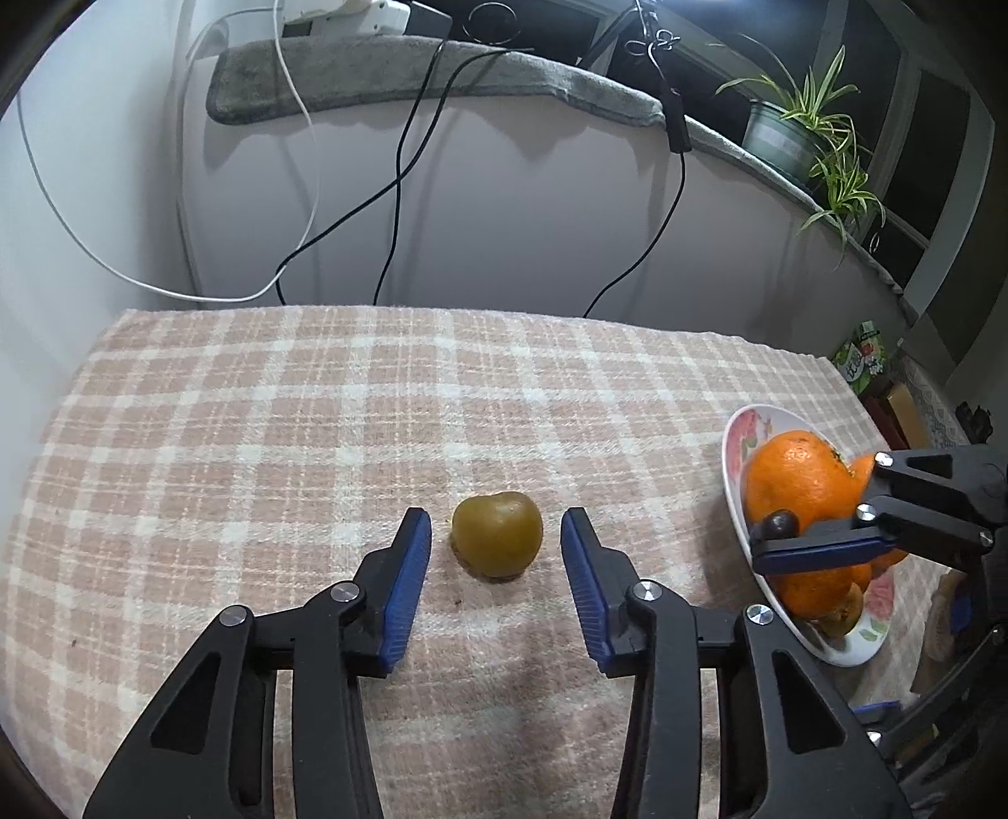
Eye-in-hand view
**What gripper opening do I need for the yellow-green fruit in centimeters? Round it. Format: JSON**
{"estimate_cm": 3}

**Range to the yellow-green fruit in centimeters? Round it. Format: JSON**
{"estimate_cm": 13}

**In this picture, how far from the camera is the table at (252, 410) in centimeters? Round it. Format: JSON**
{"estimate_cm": 16}

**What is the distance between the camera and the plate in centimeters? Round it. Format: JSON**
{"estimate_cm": 19}

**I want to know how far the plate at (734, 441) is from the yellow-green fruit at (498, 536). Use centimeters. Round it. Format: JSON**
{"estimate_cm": 15}

